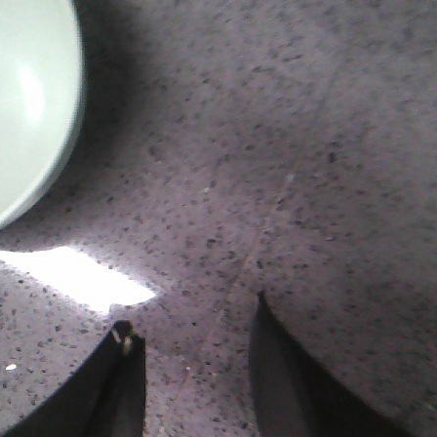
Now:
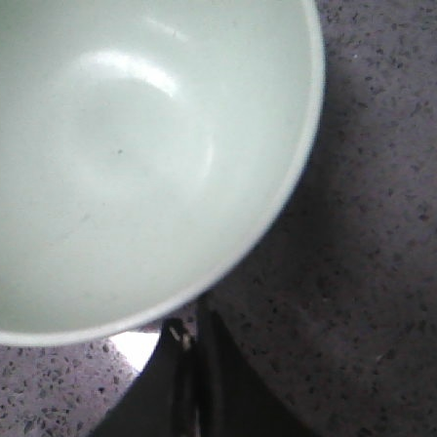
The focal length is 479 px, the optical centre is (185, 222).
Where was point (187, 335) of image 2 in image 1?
on the gripper
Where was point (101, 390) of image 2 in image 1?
[21, 282]
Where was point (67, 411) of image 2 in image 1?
[0, 305]
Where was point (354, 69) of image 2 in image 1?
out of view
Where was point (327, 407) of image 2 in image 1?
[179, 233]
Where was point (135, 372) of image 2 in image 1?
[40, 260]
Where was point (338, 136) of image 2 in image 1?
[131, 37]
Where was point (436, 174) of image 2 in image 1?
[207, 46]
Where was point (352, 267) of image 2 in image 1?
[169, 133]
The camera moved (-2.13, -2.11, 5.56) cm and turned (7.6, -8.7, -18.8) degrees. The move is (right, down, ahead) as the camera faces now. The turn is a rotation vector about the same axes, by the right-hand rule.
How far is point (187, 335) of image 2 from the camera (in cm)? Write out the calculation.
In image 1: it moves with the camera, so can't triangulate
Depth by eye ≈ 10.4 cm
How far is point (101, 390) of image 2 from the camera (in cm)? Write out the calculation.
In image 1: (21, 282)
Lens distortion: small
With the camera's turn undone = (21, 282) rotated by (-7.6, 8.7, 18.8) degrees = (75, 299)
Disparity in y = 299 - 390 = -91 px
Pixels from centre = 299 - 222 = 77 px
Depth = (focal length · move down - pixels from centre · move ahead) / disparity = (479 · (-2.11) - 77 · 5.56) / (-91) = (-1010.69 - 428.12) / (-91) = -1438.81 / (-91) = 15.8 cm
